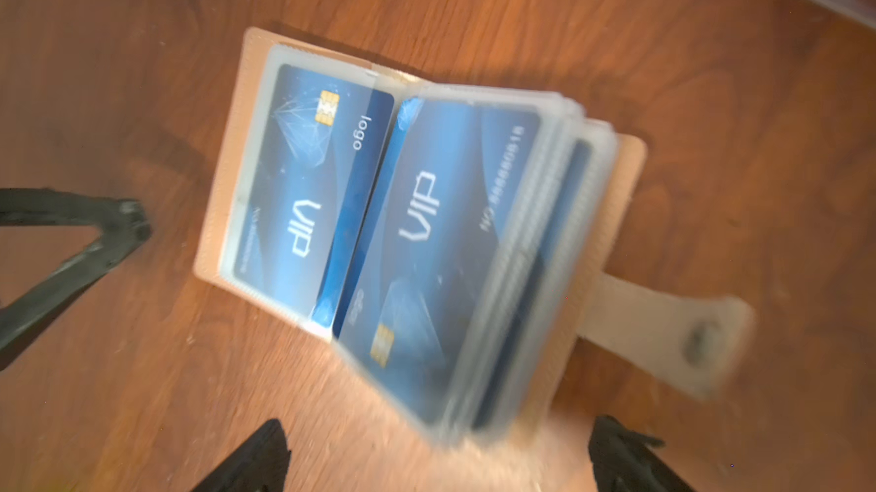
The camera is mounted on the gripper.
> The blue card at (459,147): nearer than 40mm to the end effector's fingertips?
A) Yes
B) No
B) No
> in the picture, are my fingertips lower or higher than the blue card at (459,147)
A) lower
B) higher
A) lower
